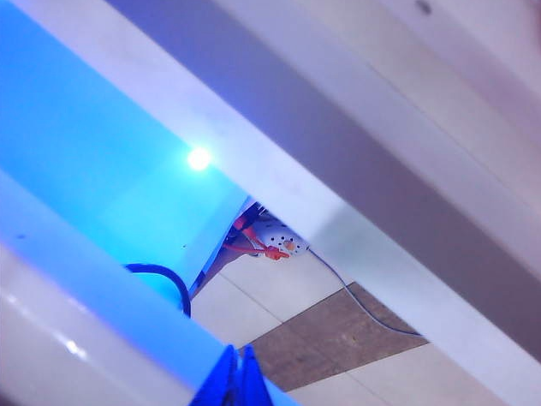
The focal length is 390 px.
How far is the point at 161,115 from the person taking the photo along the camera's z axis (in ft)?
0.351

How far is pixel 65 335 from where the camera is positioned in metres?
0.146

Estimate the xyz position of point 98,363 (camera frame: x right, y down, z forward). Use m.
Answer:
(-0.065, 0.061, 0.149)

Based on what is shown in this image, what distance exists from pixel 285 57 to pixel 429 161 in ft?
0.192

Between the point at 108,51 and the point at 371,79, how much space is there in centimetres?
8.6

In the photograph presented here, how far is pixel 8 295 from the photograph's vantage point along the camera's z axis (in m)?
0.144

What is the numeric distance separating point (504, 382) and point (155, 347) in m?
0.115

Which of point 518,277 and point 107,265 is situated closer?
point 518,277

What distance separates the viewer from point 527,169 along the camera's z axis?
0.159 meters

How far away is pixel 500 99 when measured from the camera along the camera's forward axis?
17.8 cm

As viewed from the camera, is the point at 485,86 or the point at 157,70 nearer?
the point at 157,70

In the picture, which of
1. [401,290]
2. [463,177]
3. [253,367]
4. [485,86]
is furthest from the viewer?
[485,86]

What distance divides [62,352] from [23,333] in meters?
0.017

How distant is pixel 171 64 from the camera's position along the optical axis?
3.89 inches

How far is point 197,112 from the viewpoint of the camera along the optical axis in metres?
0.103

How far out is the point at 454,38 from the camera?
0.181 metres

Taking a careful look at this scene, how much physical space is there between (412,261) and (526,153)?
10.2 centimetres

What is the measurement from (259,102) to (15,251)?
100 millimetres

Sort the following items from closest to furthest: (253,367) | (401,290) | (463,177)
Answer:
(253,367) → (401,290) → (463,177)

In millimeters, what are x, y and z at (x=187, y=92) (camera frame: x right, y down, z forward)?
(-21, -29, 101)

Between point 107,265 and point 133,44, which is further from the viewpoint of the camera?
point 107,265

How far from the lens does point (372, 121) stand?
126 millimetres

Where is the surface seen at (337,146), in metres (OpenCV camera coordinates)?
(0.019, -0.016, 0.112)
